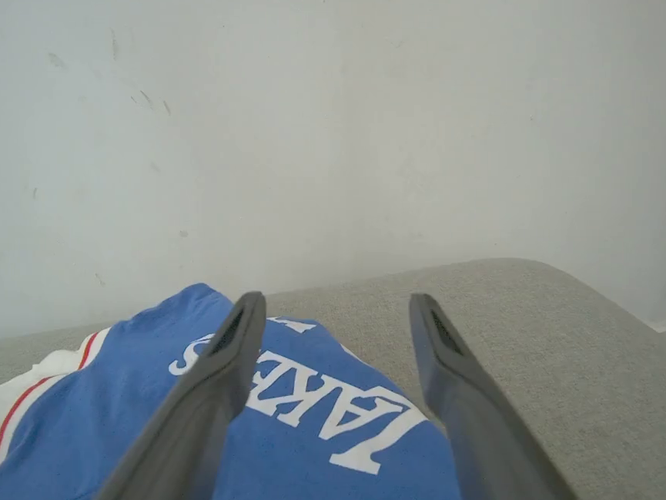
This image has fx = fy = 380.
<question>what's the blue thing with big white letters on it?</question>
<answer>it looks like a piece of clothing.</answer>
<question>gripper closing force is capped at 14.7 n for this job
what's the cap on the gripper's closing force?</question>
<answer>14.7 n</answer>
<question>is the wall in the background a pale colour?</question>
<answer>yes, it's pale</answer>
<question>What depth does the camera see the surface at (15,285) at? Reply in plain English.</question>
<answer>Roughly 49.1 cm.</answer>
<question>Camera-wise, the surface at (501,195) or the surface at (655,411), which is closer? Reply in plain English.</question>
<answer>The surface at (655,411) is in front.</answer>
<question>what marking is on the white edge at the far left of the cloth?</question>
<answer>a red stripe</answer>
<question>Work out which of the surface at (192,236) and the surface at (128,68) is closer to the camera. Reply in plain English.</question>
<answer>It looks like the surface at (128,68) is nearer.</answer>
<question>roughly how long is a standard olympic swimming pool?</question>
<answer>50 metres</answer>
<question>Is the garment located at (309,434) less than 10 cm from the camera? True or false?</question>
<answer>False</answer>
